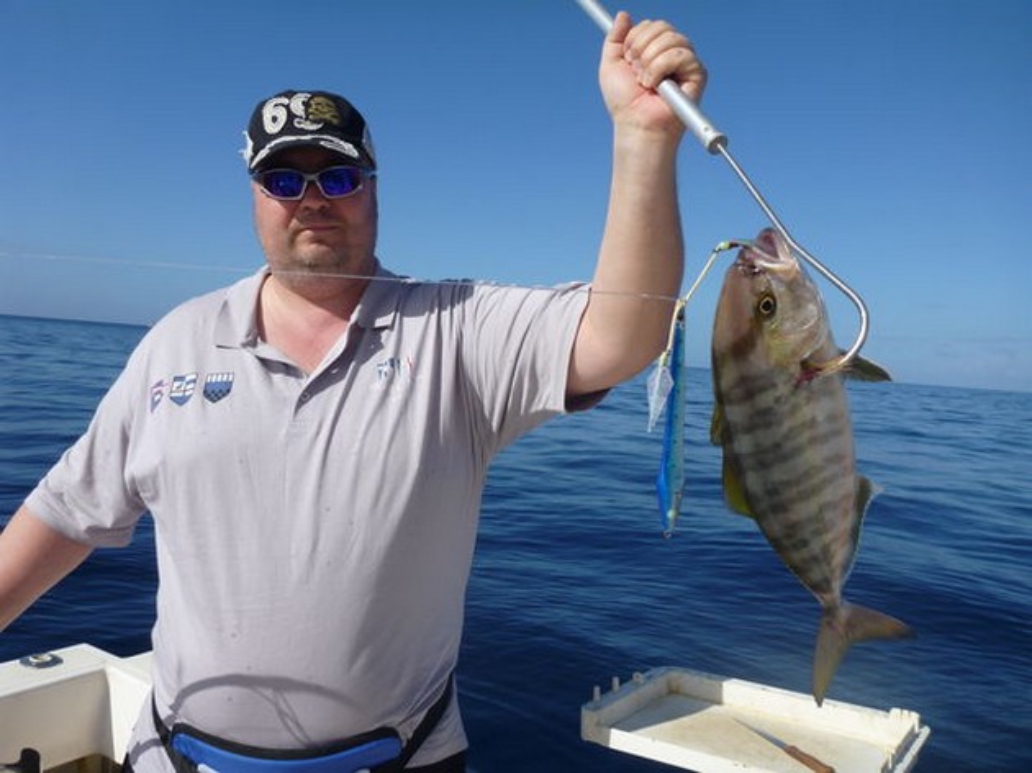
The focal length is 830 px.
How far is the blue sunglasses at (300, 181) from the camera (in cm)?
111.1
